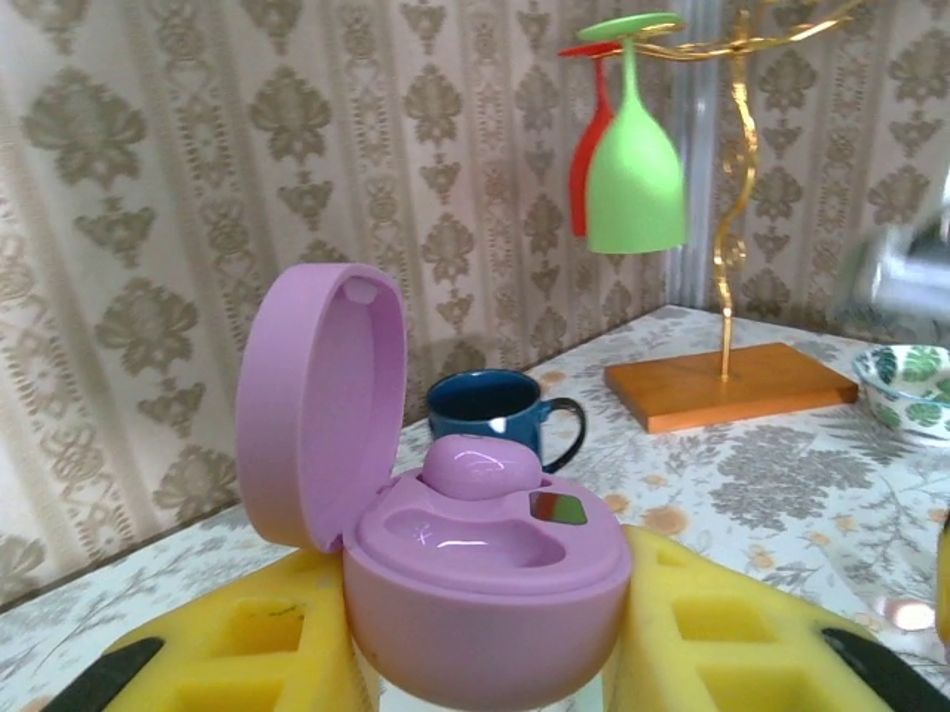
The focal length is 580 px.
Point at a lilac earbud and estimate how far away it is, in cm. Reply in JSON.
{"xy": [466, 466], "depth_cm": 9.1}
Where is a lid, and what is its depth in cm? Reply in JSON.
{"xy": [321, 386], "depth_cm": 8.6}
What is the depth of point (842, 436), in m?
0.495
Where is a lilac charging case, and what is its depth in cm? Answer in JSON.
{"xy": [529, 631], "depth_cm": 6.2}
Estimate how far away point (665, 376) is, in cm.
59.5
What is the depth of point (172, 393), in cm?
44.2
